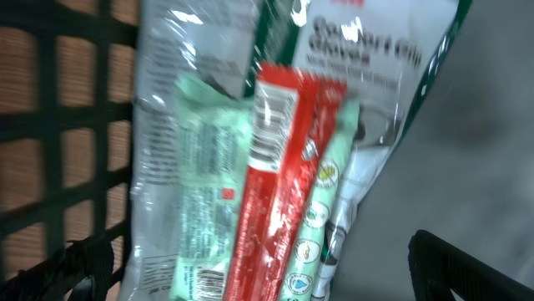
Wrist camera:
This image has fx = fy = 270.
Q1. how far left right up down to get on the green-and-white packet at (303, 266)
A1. 1.7 centimeters right and 3.0 centimeters down.

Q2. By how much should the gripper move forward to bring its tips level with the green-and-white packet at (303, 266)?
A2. 1.8 centimeters forward.

